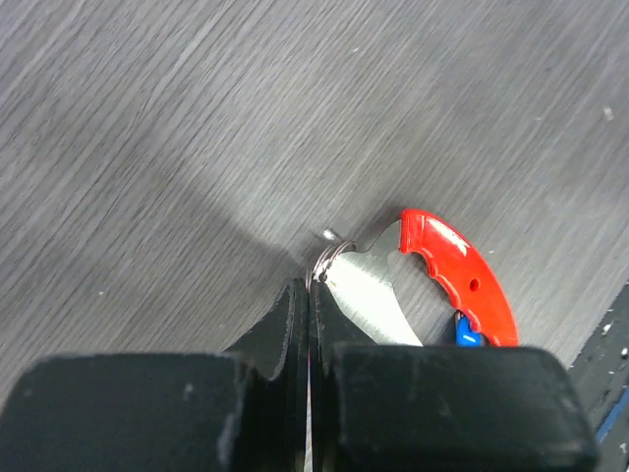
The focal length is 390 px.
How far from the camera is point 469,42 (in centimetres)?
18.5

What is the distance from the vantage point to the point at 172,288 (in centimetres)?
15.8

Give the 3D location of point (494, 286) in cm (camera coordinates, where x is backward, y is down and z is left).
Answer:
(-20.0, 2.5, -9.4)

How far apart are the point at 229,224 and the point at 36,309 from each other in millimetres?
78

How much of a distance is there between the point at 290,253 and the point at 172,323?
5.7 centimetres

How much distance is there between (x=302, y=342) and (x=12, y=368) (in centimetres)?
12.6

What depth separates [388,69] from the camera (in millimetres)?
174

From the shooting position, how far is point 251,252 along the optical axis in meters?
0.166

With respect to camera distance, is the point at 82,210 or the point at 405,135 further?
the point at 405,135

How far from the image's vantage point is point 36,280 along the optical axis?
0.141 m

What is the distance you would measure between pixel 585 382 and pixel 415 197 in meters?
0.189

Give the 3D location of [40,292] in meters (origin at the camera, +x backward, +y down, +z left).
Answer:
(-0.142, 0.020, 0.102)

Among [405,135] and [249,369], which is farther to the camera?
[405,135]

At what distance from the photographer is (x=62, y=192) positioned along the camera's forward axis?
0.139 m

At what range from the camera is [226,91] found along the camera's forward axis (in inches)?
6.00

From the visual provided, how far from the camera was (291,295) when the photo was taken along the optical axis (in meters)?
0.119

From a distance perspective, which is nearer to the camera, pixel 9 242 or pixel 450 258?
pixel 9 242

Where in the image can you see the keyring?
[369,290]
